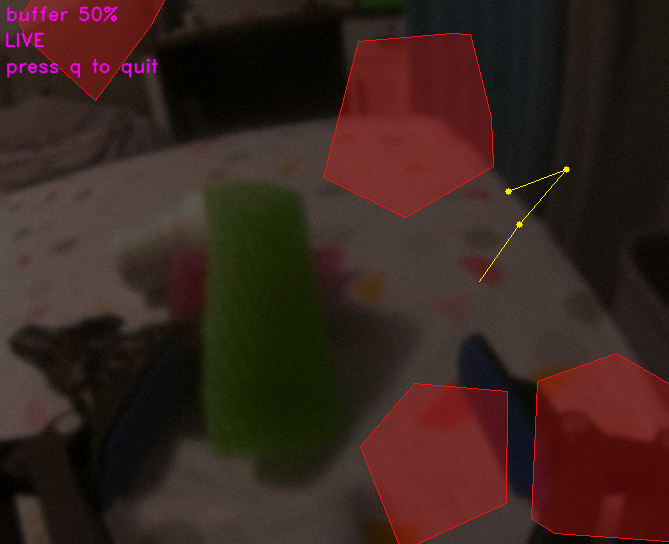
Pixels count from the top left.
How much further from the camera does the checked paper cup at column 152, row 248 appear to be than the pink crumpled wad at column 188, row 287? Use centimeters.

6.3cm

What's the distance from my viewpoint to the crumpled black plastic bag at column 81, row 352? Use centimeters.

18.1cm

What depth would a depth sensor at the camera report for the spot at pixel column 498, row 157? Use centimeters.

64.4cm

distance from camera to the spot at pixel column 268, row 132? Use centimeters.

54.0cm

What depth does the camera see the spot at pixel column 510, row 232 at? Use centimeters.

29.5cm

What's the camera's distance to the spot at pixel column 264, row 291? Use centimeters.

15.9cm

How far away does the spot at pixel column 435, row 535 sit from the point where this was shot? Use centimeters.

13.4cm

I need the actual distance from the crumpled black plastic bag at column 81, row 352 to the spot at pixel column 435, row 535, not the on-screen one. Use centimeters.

19.9cm

